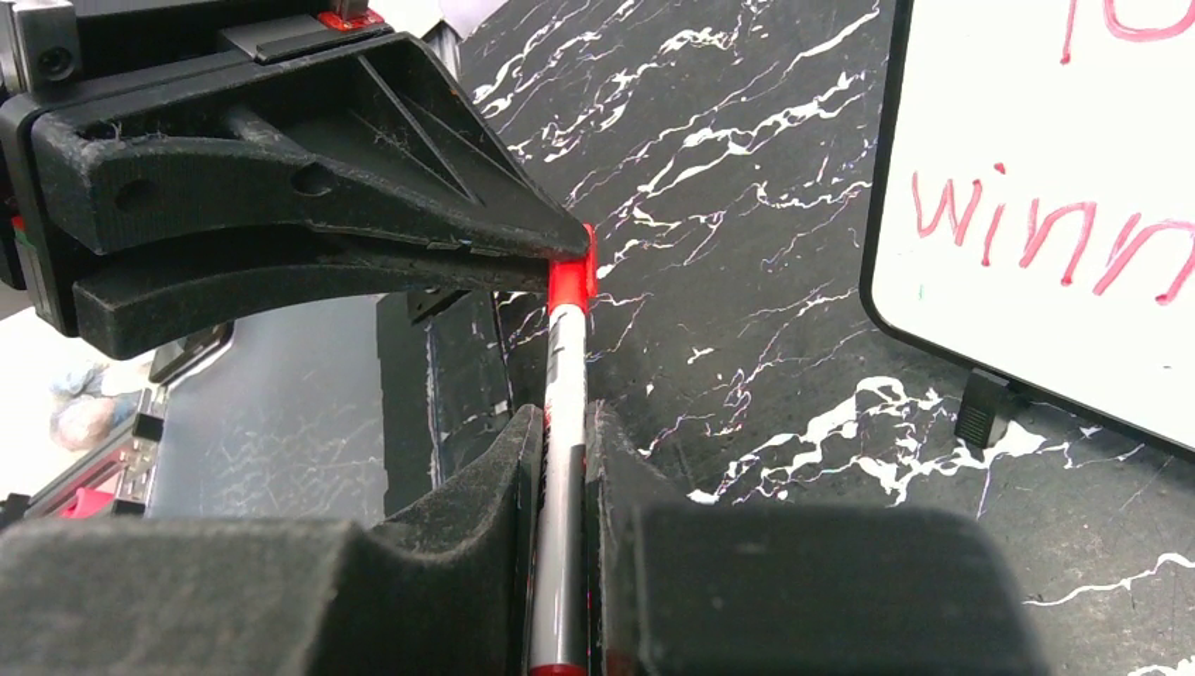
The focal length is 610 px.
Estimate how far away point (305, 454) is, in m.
0.522
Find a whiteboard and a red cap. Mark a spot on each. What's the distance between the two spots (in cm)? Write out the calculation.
Whiteboard: at (1039, 95), depth ≈ 18.3 cm
Red cap: at (570, 273), depth ≈ 17.8 cm
Gap across the image ≈ 15.2 cm
Depth gap = 18.3 - 17.8 = 0.5 cm
Distance = √(gap across the image² + depth gap²) = √(15.2² + 0.5²) = 15.2 cm
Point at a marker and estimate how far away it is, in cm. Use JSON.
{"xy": [558, 592], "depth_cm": 10.3}
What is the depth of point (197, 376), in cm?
71.8
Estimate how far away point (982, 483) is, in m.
0.244
